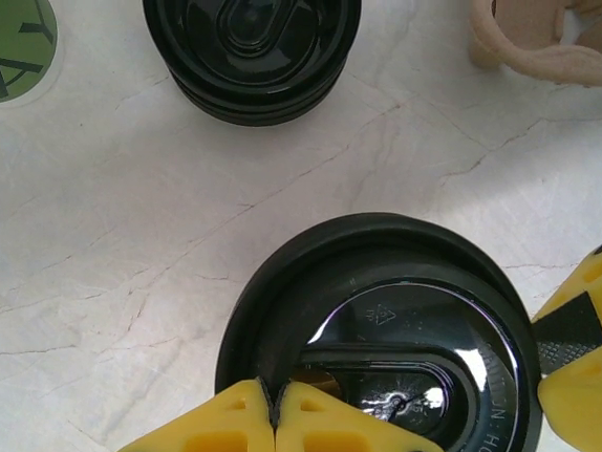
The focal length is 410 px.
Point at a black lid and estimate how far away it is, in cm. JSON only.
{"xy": [255, 62], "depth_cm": 18.5}
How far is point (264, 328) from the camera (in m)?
0.10
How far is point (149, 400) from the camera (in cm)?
20.9
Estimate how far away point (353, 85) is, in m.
0.22
